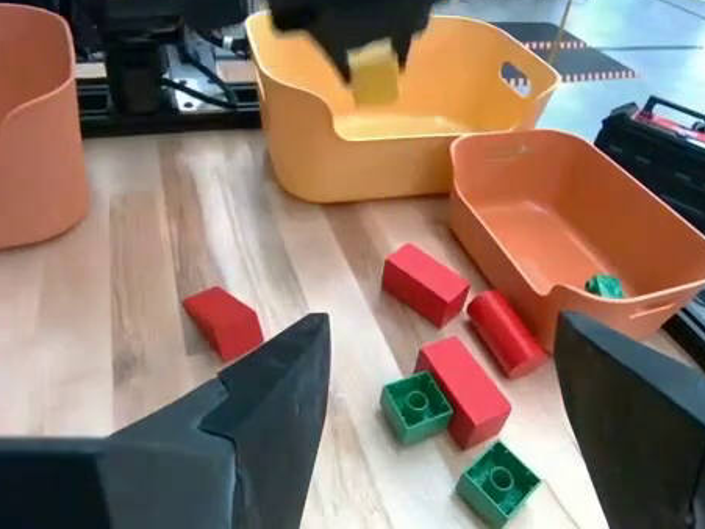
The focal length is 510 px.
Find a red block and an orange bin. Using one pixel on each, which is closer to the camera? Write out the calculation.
Red block: pixel (421, 280), depth ≈ 37.2 cm
Orange bin: pixel (560, 221), depth ≈ 49.4 cm
Compare the depths: 37.2 < 49.4
Answer: red block
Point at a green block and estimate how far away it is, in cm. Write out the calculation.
Pixel: (418, 410)
Edge pixels: (401, 379), (429, 435)
Apparent size = √((429 − 401)² + (435 − 379)²) = 63 px
True size ≈ 3.6 cm
Distance = focal length × true size ÷ apparent size = 510 × 3.6 ÷ 63 = 29.1 cm
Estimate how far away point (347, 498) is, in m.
0.277
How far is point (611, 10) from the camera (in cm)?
439.6
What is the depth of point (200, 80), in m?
0.557
